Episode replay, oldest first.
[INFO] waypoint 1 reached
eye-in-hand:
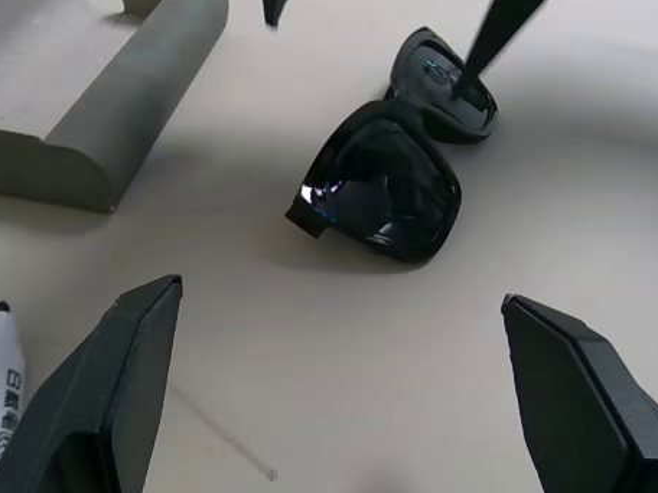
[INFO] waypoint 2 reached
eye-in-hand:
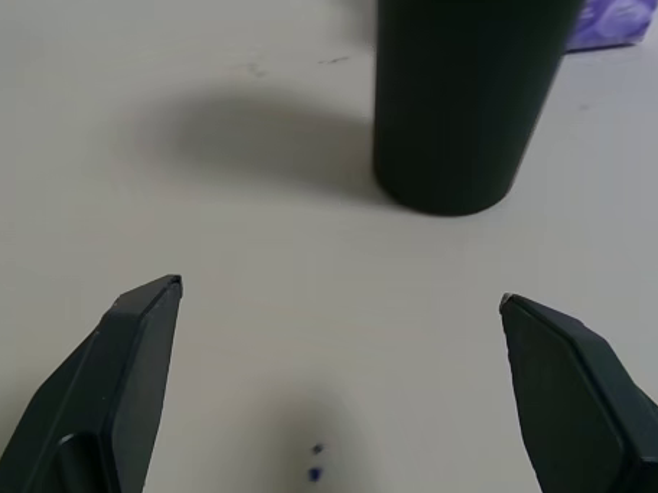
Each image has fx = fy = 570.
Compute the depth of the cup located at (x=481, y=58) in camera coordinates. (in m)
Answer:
0.194m
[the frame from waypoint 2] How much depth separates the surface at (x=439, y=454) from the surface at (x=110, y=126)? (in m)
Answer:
0.127m
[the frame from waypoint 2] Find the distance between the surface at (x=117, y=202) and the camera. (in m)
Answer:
0.248m
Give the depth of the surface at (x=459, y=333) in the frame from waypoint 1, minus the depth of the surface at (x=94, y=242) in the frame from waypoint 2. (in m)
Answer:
-0.051m
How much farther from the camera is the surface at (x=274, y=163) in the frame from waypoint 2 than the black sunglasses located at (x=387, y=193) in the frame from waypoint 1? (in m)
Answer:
0.066m
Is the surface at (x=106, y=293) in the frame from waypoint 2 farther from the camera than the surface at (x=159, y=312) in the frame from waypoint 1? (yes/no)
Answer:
Yes
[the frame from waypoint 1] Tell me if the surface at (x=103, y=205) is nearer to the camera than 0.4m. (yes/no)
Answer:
Yes
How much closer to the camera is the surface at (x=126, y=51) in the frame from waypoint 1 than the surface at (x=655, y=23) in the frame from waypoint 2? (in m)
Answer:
0.133m
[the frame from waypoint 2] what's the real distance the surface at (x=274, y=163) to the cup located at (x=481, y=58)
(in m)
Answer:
0.107m
